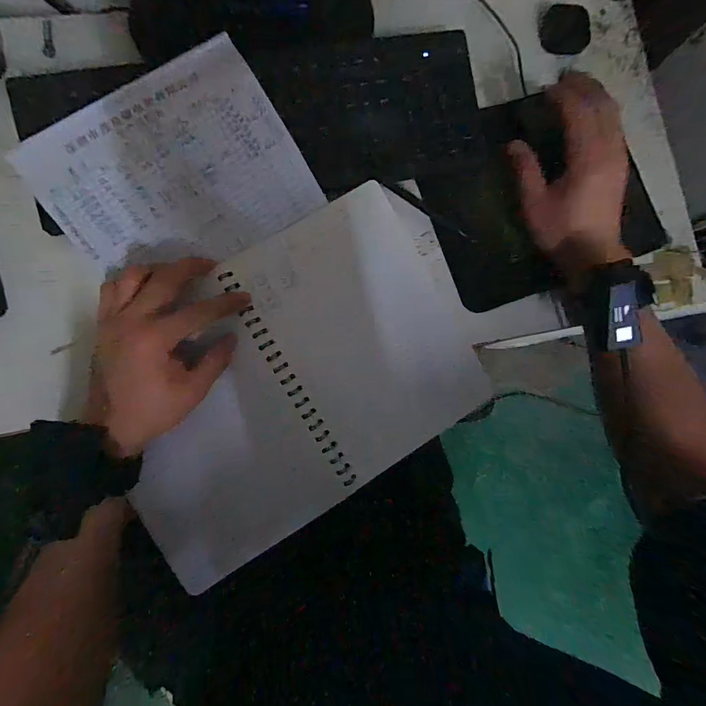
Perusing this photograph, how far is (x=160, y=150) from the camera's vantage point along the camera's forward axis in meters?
0.333

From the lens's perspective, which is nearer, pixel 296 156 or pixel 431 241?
pixel 296 156

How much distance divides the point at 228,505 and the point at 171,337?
16.7 cm

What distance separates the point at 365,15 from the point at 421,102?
11.6cm

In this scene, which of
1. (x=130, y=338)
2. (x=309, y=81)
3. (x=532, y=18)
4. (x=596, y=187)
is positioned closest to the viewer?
(x=130, y=338)

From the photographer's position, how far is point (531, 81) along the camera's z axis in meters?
0.425

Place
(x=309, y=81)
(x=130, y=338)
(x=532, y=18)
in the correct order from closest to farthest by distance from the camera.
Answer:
(x=130, y=338) → (x=309, y=81) → (x=532, y=18)

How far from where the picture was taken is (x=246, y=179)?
1.150 ft

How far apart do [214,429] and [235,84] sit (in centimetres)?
31.3

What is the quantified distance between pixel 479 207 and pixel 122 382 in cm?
36.2

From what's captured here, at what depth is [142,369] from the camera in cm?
29.5

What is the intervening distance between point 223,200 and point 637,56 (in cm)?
50.4

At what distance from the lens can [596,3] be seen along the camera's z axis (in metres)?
0.444

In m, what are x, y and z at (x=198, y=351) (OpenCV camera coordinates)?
(-0.133, -0.001, 0.323)

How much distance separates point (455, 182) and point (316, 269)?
167 millimetres

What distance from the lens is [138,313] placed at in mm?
297

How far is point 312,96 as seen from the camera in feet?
1.193

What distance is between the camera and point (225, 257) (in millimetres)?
352

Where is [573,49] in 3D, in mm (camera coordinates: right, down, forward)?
(248, -342, 425)

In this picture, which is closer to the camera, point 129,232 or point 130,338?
point 130,338

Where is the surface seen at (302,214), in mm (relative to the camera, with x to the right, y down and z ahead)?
(-49, -134, 364)

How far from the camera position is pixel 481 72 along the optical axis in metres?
0.422

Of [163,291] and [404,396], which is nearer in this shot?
[163,291]
